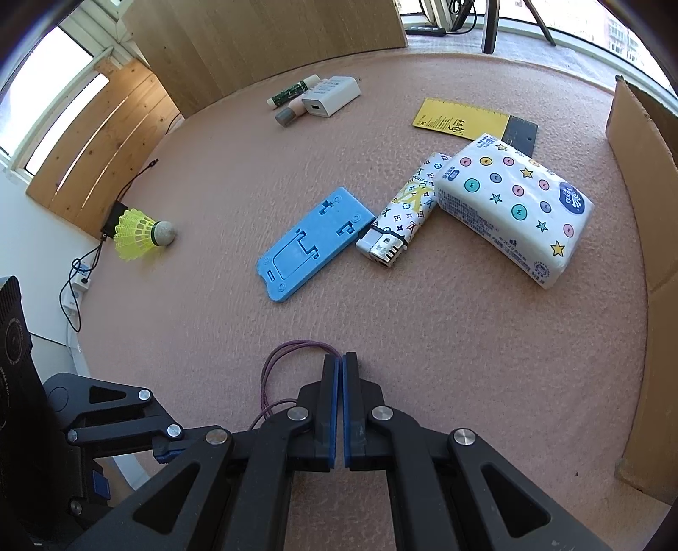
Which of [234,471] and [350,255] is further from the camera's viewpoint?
[350,255]

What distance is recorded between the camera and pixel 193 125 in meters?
0.400

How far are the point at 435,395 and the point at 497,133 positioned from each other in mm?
177

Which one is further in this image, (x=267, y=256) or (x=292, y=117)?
(x=292, y=117)

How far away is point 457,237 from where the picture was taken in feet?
0.416

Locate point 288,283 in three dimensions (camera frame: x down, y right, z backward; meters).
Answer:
(-0.006, -0.030, -0.151)

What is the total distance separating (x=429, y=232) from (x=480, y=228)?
29mm

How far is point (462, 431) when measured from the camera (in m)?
0.066

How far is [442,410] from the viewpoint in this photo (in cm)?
10.3

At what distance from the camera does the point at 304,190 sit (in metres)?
0.180

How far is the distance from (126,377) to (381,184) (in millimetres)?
313

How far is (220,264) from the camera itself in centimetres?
18.9

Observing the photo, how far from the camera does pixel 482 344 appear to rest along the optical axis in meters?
0.106

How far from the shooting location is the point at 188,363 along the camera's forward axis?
0.170 metres

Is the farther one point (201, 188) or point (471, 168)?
point (201, 188)

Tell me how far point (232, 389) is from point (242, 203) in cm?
15.1

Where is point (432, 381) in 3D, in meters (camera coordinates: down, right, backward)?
(0.040, 0.042, -0.109)
